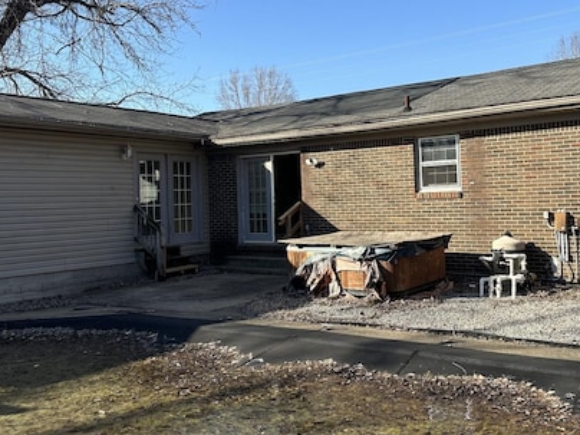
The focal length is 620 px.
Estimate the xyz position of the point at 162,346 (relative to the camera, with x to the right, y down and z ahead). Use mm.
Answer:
(-1391, 1415, 6966)

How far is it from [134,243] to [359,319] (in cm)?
608

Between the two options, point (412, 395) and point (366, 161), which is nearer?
point (412, 395)

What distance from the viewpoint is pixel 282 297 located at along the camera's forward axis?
9566 mm

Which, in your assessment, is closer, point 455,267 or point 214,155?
point 455,267

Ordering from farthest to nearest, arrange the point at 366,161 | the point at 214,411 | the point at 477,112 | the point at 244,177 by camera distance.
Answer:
the point at 244,177
the point at 366,161
the point at 477,112
the point at 214,411

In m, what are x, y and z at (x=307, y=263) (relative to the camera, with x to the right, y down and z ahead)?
(0.28, 0.70, 9.61)

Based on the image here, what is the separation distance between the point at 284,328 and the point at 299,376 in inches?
72.4

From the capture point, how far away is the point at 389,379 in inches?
210

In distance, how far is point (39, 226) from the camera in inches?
424

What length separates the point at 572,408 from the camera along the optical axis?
14.4 ft

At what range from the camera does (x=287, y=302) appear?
30.1ft

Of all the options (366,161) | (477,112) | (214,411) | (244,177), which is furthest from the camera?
(244,177)

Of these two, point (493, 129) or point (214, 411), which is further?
point (493, 129)

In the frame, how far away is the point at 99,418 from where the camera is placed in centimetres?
475

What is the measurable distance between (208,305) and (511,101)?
5592mm

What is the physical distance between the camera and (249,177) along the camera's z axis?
13.5 meters

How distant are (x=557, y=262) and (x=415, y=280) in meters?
2.21

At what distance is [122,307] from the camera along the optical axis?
9538 mm

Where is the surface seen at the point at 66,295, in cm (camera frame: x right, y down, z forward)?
(-387, 134, 1103)

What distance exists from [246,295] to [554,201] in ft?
16.6

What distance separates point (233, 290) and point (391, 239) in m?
2.97

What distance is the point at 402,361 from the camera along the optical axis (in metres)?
5.73
